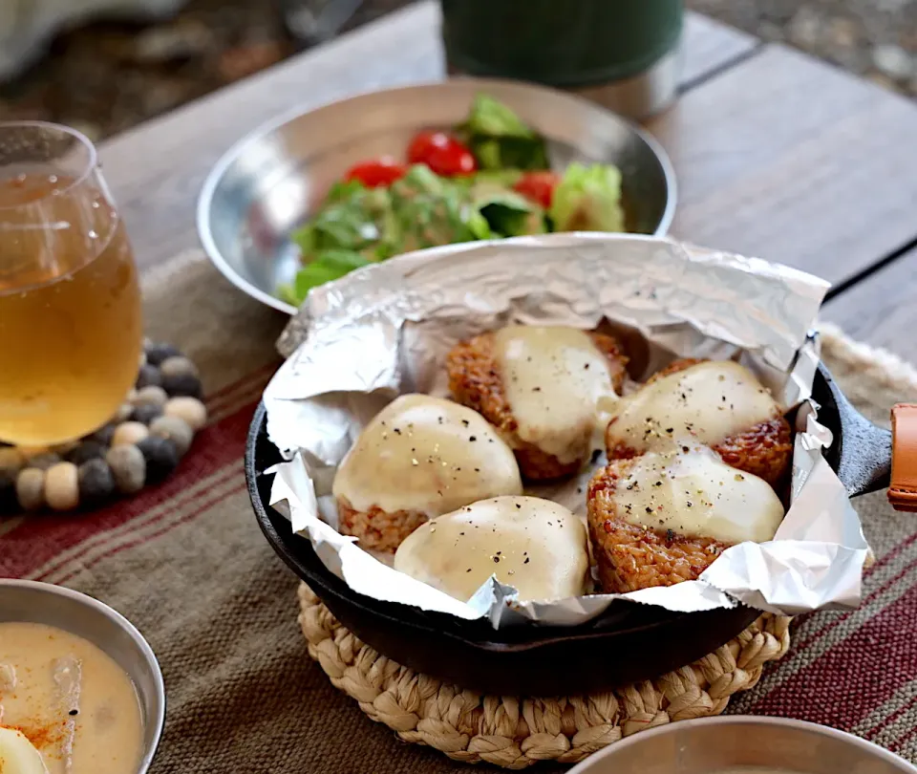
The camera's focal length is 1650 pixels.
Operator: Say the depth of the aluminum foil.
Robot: approximately 646 mm
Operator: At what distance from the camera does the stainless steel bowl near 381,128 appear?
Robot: approximately 875 mm
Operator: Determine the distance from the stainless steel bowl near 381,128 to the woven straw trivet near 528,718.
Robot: approximately 420 mm
